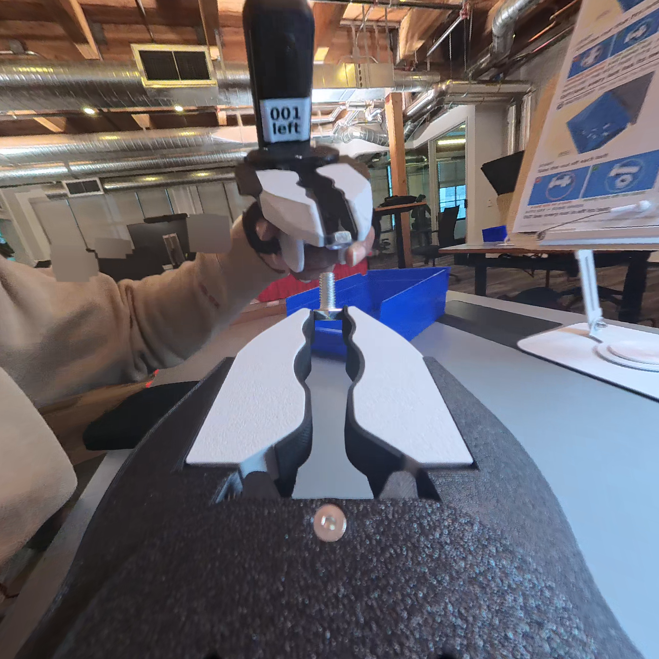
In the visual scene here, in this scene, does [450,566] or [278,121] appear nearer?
[450,566]

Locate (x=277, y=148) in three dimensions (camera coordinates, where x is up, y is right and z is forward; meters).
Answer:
(0.146, -0.042, 0.223)

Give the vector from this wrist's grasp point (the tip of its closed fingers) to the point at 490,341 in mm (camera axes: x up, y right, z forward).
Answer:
(-27, 262, 304)

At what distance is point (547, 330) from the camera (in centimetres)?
45.7

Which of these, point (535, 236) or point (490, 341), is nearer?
point (535, 236)

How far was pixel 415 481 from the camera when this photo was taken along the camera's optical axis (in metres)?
0.06

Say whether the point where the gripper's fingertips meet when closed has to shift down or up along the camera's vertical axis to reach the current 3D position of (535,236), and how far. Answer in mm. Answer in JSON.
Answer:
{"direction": "up", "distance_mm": 114}

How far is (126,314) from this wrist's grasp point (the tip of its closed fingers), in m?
0.32

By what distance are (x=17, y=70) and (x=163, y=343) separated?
13.329 ft

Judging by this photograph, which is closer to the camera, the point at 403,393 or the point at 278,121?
the point at 403,393

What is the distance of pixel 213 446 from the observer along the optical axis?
0.07 m

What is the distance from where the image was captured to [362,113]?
15.358 ft

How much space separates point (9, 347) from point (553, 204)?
24.73 inches

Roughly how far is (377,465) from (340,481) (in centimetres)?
19.4

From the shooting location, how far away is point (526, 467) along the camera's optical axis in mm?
62

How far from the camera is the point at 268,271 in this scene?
30.1 cm

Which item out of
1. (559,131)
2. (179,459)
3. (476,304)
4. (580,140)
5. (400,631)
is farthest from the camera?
(476,304)

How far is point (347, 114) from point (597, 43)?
5447mm

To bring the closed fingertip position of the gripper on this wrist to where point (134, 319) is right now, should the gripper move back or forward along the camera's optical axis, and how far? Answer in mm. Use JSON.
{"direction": "forward", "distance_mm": 203}

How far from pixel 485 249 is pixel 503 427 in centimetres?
214.5

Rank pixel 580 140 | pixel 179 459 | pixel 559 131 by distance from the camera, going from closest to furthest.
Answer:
1. pixel 179 459
2. pixel 580 140
3. pixel 559 131

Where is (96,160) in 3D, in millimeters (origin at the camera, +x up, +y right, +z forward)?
(2586, -3550, 4220)

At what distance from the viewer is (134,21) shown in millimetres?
2899

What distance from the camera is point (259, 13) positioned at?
0.17 m

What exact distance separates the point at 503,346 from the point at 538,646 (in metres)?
0.46

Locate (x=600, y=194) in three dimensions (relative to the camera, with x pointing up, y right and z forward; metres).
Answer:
(0.153, 0.306, 0.312)

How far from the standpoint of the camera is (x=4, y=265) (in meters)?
0.28
